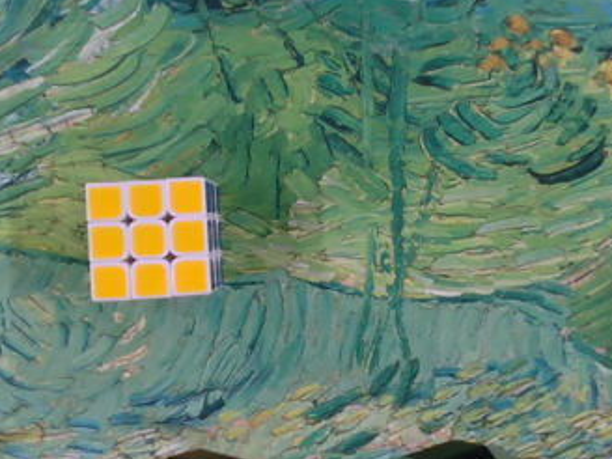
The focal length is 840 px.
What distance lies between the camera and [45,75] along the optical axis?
17.54 inches

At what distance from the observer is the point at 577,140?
44.2cm

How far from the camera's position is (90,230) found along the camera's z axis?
0.392 m

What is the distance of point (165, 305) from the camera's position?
1.462 feet

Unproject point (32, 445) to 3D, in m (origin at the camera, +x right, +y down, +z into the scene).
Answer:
(-0.143, 0.113, 0.447)

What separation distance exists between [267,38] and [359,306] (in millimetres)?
149

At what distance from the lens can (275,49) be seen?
44.3 cm

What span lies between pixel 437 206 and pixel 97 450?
220mm

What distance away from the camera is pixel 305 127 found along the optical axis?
44.4 cm

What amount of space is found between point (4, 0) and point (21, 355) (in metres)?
0.185

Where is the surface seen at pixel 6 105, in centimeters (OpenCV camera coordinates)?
(-15.6, -6.4, 44.6)

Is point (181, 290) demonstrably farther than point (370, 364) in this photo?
No

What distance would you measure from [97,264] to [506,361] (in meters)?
0.216

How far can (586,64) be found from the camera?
441mm

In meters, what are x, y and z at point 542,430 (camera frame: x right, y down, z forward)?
(0.125, 0.106, 0.443)

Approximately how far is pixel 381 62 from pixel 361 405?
182mm

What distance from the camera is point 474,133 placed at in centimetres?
44.3

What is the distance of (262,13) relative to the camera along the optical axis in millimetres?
443

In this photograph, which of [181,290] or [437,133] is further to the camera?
[437,133]

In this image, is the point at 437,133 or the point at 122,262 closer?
the point at 122,262

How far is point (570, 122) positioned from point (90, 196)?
0.247 m
